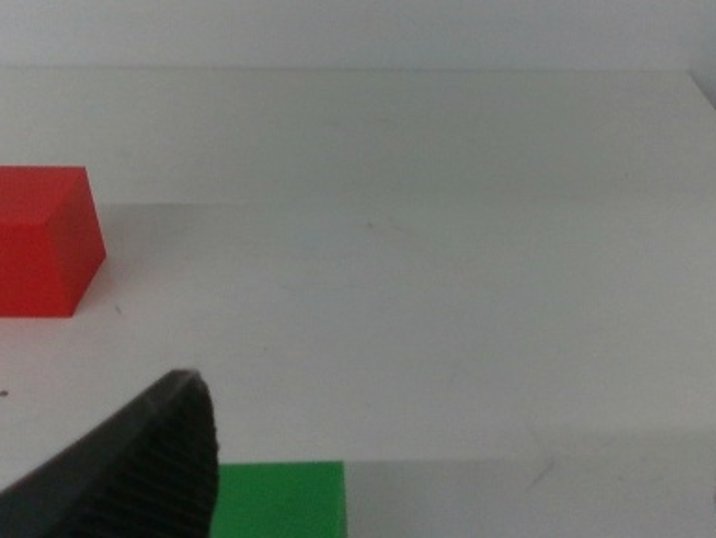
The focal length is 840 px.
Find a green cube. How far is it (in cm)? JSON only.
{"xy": [278, 497], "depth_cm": 23.0}
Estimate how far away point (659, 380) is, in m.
0.345
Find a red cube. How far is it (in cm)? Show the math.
Pixel: (13, 241)
Edge pixels: (14, 166), (14, 317)
Span in pixels = 317 − 166 = 151 px
Physical span ≈ 7.0 cm
Depth = focal length × physical span ÷ span in pixels = 840 × 7.0 ÷ 151 = 38.9 cm
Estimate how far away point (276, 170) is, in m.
0.502
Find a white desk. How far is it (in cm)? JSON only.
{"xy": [449, 241], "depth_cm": 43.4}
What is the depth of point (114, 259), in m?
0.419
